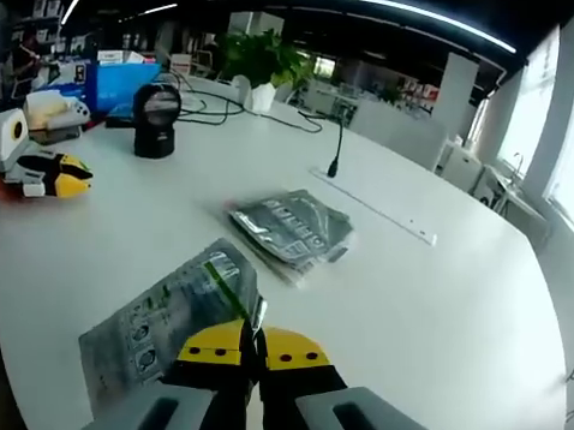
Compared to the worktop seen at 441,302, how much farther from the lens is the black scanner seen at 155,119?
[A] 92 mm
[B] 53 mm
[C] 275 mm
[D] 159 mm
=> A
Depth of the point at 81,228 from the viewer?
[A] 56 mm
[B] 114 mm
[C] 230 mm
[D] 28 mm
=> C
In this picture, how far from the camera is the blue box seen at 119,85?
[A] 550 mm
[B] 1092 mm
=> A
